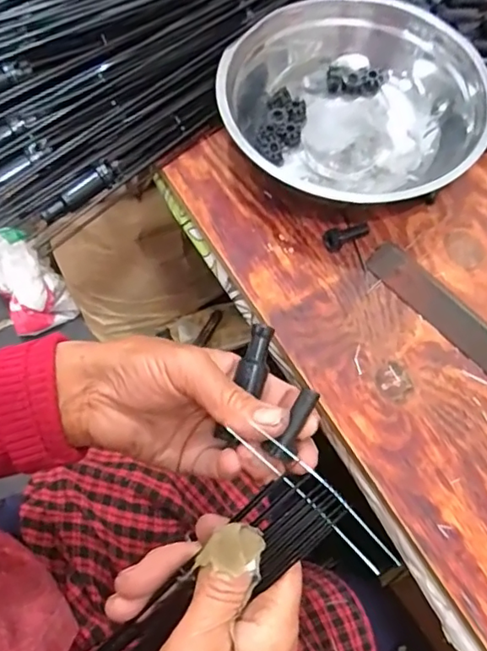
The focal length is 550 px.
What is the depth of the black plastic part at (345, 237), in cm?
45.7
